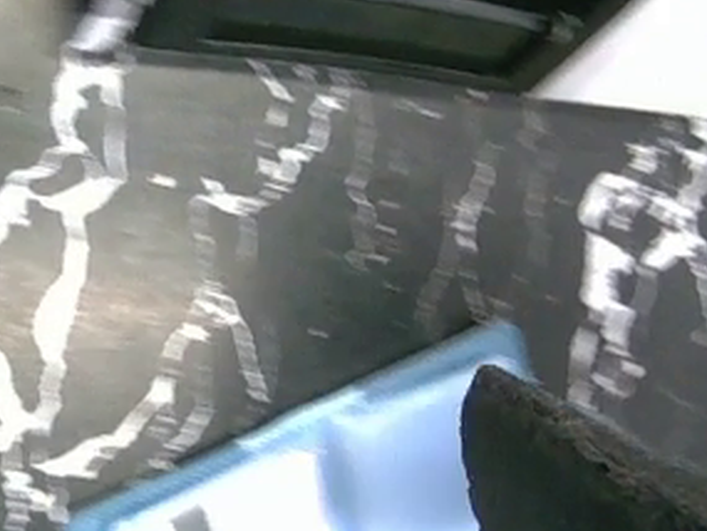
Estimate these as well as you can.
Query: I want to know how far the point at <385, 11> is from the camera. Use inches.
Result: 9.3 in.
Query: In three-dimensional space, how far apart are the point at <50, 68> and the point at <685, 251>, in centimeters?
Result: It's about 24.3 cm.
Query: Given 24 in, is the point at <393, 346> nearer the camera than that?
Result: Yes.
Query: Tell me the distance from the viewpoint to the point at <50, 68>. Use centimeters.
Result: 23.7 cm from the camera.
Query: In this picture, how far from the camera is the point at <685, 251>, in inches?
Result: That's 14.8 in.
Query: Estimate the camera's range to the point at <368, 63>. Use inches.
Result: It's 9.7 in away.
